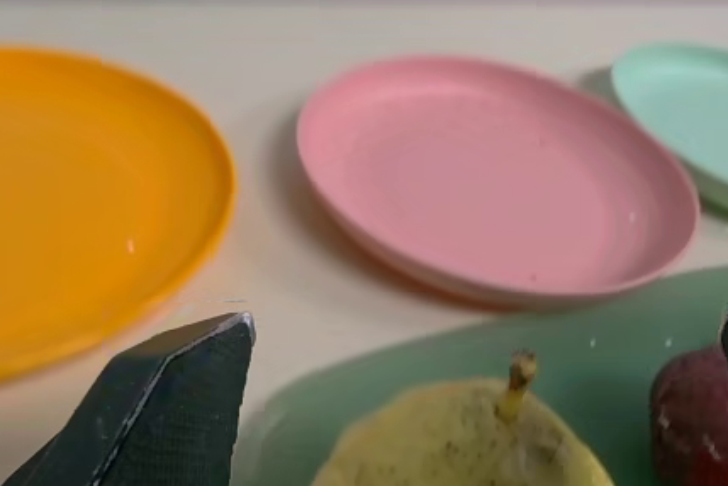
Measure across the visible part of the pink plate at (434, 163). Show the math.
Real span ~ 18.7 cm
Opposite edges: (299, 118), (685, 247)
Span in the image = sqrt((685 - 299)**2 + (247 - 118)**2) = 407 px
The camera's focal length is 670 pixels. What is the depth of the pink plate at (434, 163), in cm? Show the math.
Depth = focal length * real span / span in the image = 670 * 18.7 / 407 = 30.8 cm
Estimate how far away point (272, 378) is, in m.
0.227
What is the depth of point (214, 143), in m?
0.295
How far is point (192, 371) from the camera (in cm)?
7.9
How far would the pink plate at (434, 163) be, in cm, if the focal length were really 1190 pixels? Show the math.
Depth = focal length * real span / span in the image = 1190 * 18.7 / 407 = 54.7 cm
